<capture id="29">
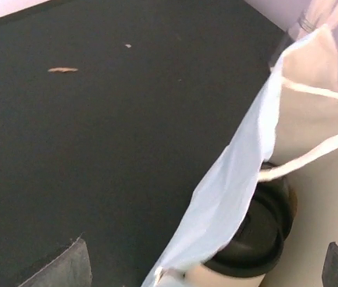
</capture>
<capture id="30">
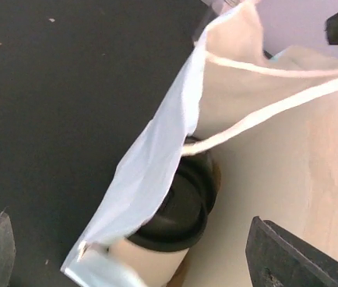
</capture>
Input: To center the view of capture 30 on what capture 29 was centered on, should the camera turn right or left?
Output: left
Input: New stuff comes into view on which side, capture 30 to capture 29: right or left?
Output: left
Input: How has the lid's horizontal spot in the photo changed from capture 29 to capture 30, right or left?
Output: left
